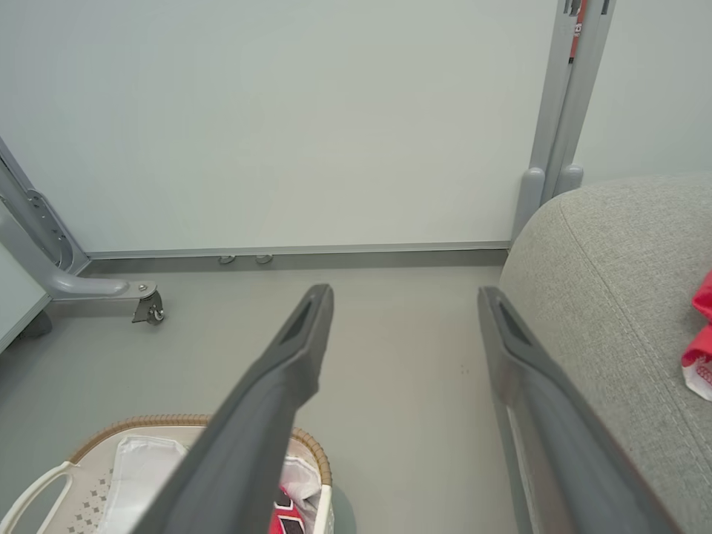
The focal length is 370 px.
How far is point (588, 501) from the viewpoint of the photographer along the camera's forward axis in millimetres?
51

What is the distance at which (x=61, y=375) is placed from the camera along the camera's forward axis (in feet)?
2.28

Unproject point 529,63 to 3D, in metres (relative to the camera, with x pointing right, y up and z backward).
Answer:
(0.255, 0.301, -0.509)

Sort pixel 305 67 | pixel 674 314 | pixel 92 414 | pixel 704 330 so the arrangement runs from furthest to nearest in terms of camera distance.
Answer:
pixel 92 414 → pixel 305 67 → pixel 674 314 → pixel 704 330

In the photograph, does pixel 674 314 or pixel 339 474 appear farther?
pixel 339 474

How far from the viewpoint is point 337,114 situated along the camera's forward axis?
0.59 meters

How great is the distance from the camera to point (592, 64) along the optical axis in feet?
1.63

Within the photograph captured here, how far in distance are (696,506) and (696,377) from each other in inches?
2.63

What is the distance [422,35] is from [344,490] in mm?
631

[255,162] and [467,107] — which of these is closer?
[467,107]

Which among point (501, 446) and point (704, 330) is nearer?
point (704, 330)

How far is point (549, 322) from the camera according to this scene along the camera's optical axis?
0.30 m

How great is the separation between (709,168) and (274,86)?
29.39 inches

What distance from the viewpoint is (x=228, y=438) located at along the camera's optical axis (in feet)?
0.22

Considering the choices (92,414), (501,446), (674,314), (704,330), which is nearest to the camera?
(704,330)

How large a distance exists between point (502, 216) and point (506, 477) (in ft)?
1.43

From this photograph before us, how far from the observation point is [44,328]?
781 mm

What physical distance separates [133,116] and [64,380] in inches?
18.93

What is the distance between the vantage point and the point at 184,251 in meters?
0.82

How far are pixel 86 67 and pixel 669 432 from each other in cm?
82.4

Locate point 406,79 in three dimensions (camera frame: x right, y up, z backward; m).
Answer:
(0.078, 0.284, -0.545)

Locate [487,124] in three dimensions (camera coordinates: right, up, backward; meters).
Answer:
(0.214, 0.231, -0.571)

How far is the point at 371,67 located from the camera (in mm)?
541
